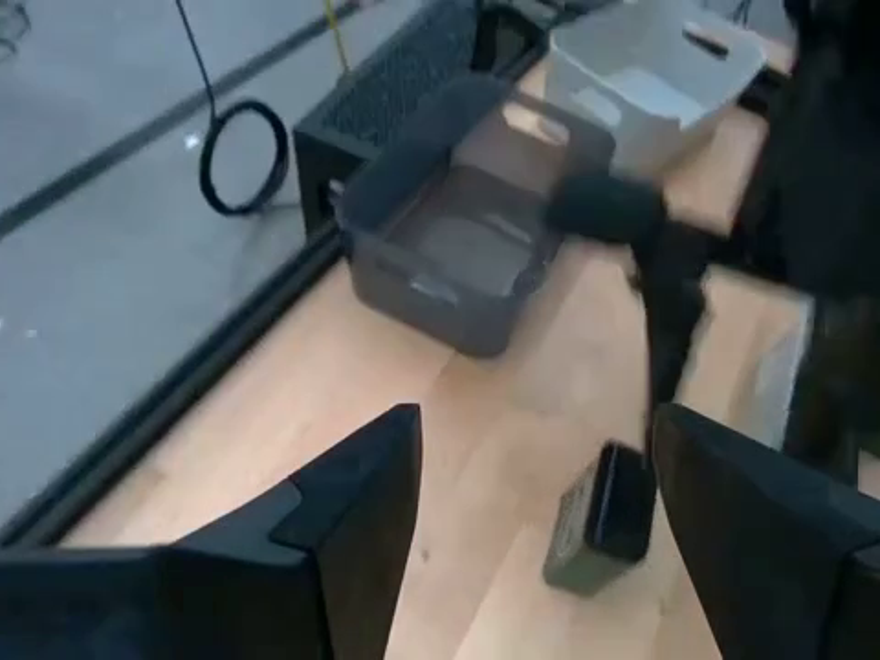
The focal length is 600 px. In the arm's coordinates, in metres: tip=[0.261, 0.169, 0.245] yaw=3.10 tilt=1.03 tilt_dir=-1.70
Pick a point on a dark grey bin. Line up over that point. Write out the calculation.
Dark grey bin: at (450, 239)
Where the gripper would land: below the image
Error right in the image ≈ -0.003 m
Error up in the image ≈ 0.302 m
Image right, in the arm's axes = (cos(yaw), sin(yaw)) = (cos(3.10), sin(3.10)) = (-0.999, 0.042)
Image up, in the arm's axes = (-sin(yaw), cos(yaw)) = (-0.042, -0.999)
Move = error right × image right + error up × image up = -0.003 × (-0.999, 0.042) + 0.302 × (-0.042, -0.999) = (-0.010, -0.302) m
Goal = tip + move = (0.261, 0.169) + (-0.010, -0.302) = (0.251, -0.133) m
Distance to move = √((-0.010)² + (-0.302)²) = 0.302 m
Lined up to begin with (within 0.02 m)? 0.302 ≥ 0.02, so no
